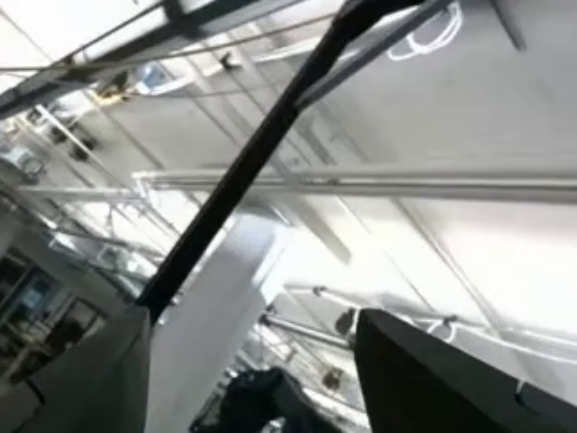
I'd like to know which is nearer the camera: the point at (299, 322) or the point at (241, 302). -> the point at (241, 302)
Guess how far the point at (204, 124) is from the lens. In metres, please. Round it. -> around 3.9 meters
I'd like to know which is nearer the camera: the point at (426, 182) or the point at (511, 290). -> the point at (426, 182)
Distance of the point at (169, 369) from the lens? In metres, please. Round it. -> around 3.9 meters
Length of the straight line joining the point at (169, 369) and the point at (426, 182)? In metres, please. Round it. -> around 2.1 meters
